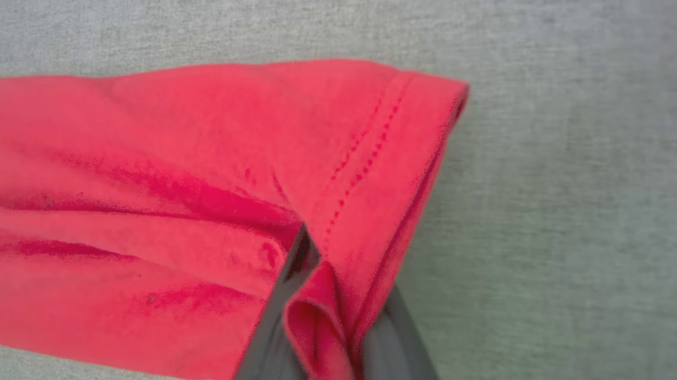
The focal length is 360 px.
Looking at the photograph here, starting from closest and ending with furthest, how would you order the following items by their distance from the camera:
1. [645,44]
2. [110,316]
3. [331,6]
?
[645,44] → [331,6] → [110,316]

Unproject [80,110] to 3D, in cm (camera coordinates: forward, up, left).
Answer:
(15.4, 3.5, 11.4)

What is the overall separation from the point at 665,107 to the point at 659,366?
0.256 ft

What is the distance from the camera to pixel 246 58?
0.141 metres

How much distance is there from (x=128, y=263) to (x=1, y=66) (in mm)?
137

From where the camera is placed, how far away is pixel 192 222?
5.37 inches

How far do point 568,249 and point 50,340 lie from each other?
0.782 feet

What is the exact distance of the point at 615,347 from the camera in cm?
10.7

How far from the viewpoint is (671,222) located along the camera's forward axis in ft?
0.342

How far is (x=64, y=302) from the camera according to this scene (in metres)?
0.168

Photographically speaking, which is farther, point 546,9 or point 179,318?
point 179,318

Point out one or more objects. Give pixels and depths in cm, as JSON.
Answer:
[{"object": "garment", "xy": [118, 187], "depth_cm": 15.3}]

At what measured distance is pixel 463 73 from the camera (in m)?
0.121

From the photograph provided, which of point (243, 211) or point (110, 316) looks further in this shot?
point (110, 316)

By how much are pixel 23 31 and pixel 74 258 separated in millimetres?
125

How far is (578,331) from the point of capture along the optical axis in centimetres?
11.0

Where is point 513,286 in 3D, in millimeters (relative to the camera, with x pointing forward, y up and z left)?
(115, -31, -56)

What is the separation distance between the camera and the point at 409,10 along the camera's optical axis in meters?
0.126
